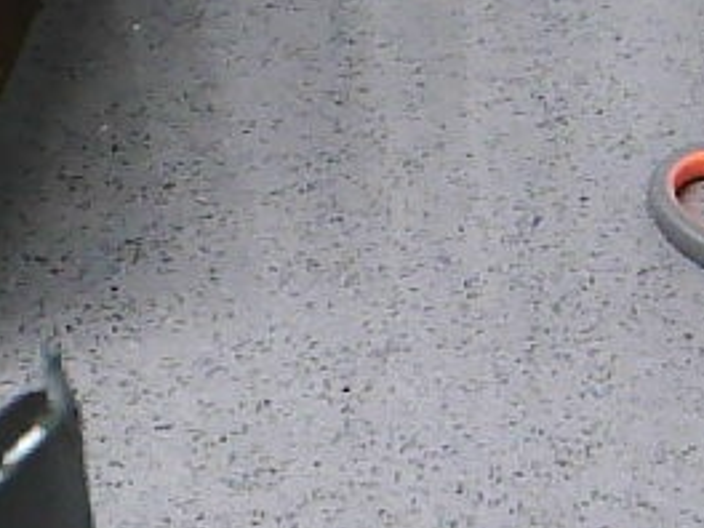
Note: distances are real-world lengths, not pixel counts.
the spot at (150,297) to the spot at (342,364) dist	0.060 meters
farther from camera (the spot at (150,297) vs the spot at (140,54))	the spot at (140,54)
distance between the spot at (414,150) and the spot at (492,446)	0.112 meters
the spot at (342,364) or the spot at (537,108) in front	the spot at (342,364)
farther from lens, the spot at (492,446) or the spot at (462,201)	the spot at (462,201)
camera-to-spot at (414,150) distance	0.409 meters
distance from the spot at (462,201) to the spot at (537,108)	0.049 meters
